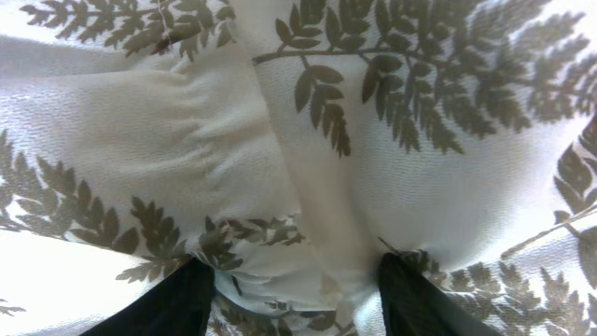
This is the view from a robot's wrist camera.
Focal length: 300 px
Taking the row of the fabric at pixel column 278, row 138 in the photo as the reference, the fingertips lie below it.
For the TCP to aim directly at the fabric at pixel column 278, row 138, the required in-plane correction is 0.4 cm to the left and 4.5 cm up.
